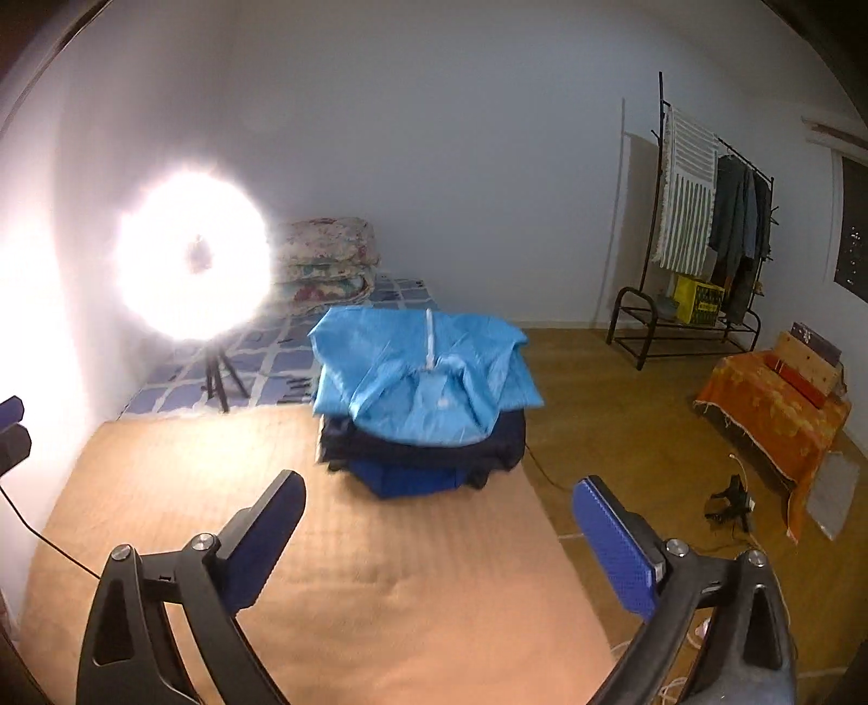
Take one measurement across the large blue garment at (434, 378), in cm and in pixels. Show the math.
Real size: about 30.4 cm
Edges: (323, 372), (533, 384)
Size in pixels = sqrt((533 - 323)^2 + (384 - 372)^2) = 210 px
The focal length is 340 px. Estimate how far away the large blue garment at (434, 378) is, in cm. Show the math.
Distance = focal length * real size / size in pixels = 340 * 30.4 / 210 = 49.2 cm
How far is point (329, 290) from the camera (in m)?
1.16
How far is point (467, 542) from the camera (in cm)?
42.3
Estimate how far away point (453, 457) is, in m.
0.44
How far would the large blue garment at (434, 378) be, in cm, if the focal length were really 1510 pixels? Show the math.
Distance = focal length * real size / size in pixels = 1510 * 30.4 / 210 = 218.6 cm
